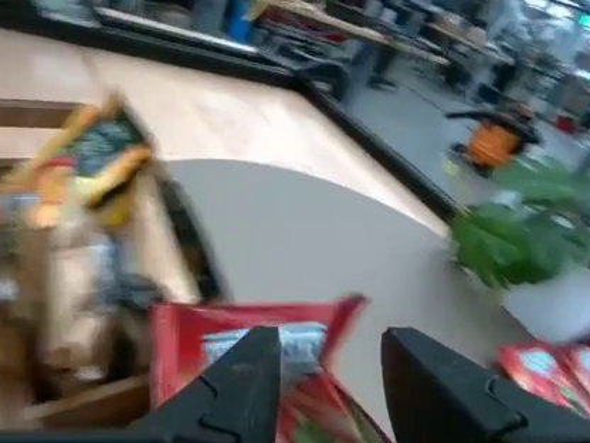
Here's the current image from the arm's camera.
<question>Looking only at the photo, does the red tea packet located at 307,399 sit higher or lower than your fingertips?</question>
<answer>lower</answer>
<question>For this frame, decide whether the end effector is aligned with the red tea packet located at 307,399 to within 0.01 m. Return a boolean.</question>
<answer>false</answer>
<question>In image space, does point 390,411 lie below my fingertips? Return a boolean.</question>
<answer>true</answer>
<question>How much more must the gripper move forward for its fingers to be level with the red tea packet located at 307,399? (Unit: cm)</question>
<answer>around 0.6 cm</answer>
